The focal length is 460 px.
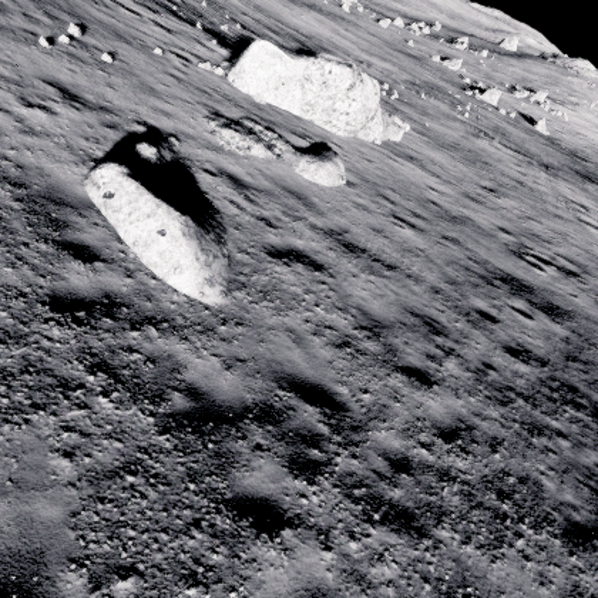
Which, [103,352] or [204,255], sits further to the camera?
[204,255]

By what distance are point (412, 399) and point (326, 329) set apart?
170 centimetres

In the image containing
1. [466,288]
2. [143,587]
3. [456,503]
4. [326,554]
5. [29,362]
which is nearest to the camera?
[143,587]

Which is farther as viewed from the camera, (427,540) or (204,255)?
(204,255)

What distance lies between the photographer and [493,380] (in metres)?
9.40

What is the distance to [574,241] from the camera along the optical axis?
21.0m

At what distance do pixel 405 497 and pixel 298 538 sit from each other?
1747mm

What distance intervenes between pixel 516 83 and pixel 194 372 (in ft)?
237

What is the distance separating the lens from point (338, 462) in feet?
19.8

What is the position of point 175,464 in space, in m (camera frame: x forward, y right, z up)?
(4.88, -1.30, -1.68)

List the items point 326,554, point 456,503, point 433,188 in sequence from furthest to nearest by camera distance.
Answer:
1. point 433,188
2. point 456,503
3. point 326,554

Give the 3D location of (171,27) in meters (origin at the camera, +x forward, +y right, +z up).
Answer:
(15.76, -4.85, 10.33)

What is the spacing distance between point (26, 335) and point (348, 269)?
631cm

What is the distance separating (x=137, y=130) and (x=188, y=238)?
4147 mm

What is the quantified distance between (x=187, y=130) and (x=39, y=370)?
7.52 meters

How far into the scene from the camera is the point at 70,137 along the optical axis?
26.3 feet

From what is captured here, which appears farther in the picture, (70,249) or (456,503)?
(456,503)

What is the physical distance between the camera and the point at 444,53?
199 ft

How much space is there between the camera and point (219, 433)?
542 centimetres

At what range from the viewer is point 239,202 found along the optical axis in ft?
30.7

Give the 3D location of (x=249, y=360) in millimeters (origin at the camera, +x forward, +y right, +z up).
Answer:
(6455, -713, -819)

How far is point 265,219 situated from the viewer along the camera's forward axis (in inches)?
370

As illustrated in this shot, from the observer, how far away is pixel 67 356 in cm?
506
